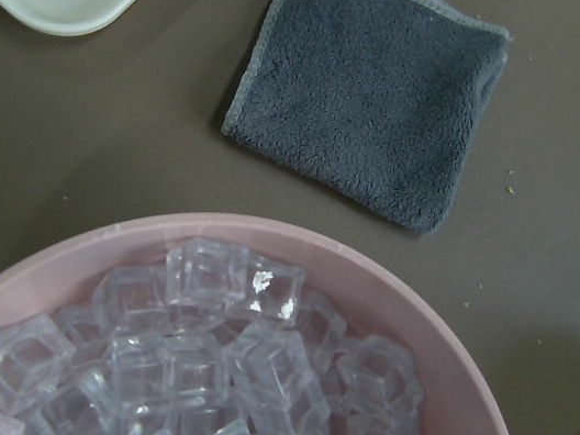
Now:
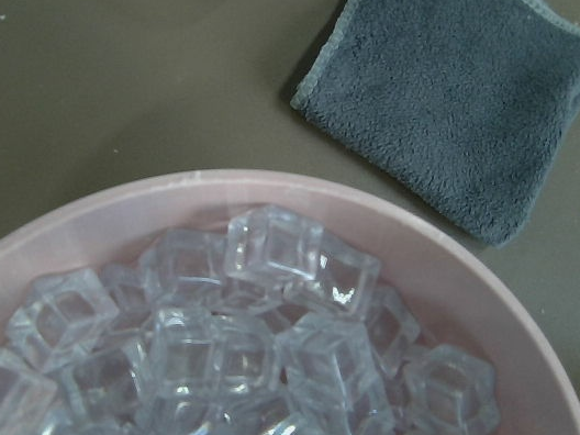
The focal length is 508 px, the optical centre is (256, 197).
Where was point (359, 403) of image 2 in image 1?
[299, 401]
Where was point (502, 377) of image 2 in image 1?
[420, 357]
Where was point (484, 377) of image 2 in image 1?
[406, 359]
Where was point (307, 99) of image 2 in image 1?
[234, 126]
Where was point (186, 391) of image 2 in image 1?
[145, 410]
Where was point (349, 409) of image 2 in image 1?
[290, 407]
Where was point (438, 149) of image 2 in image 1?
[362, 153]
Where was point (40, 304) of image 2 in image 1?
[1, 355]
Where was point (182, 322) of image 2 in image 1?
[138, 348]
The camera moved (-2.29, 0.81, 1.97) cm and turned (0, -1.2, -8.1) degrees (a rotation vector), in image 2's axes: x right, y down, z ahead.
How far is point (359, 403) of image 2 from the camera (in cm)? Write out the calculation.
In image 1: (299, 401)
Lens distortion: small
Corrected for the turn = (299, 401) rotated by (0, 1.2, 8.1) degrees = (280, 406)
Disparity in x = 280 - 359 = -79 px
Pixels from centre = 280 - 256 = 24 px
Depth = (focal length * move right - pixels from centre * move ahead) / disparity = (508 * (-2.29) - 24 * 1.97) / (-79) = (-1163.32 - 47.28) / (-79) = -1210.6 / (-79) = 15.3 cm
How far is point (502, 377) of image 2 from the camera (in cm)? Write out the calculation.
In image 1: (420, 357)
Lens distortion: small
Corrected for the turn = (420, 357) rotated by (0, 1.2, 8.1) degrees = (407, 380)
Disparity in x = 407 - 502 = -95 px
Pixels from centre = 407 - 256 = 151 px
Depth = (focal length * move right - pixels from centre * move ahead) / disparity = (508 * (-2.29) - 151 * 1.97) / (-95) = (-1163.32 - 297.47) / (-95) = -1460.79 / (-95) = 15.4 cm
